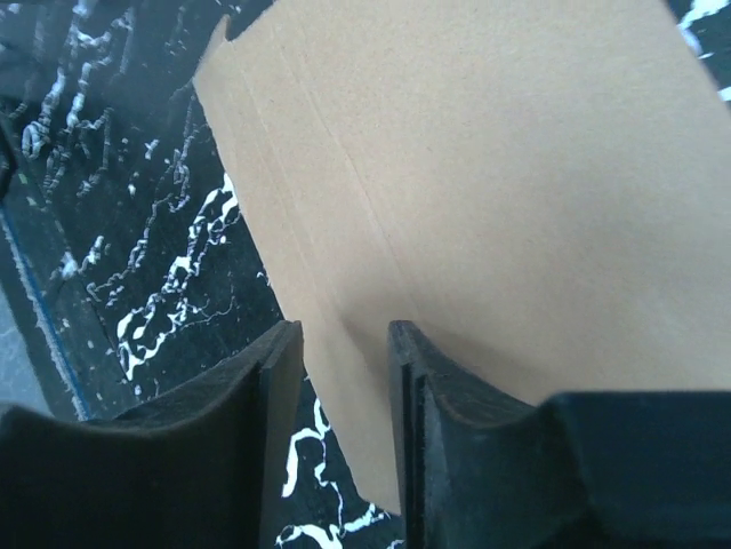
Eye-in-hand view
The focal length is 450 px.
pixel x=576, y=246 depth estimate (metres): 0.133
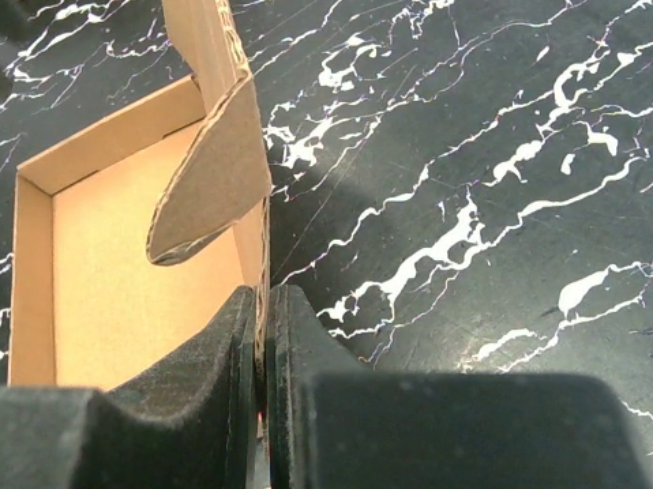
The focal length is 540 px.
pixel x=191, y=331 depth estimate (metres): 0.274
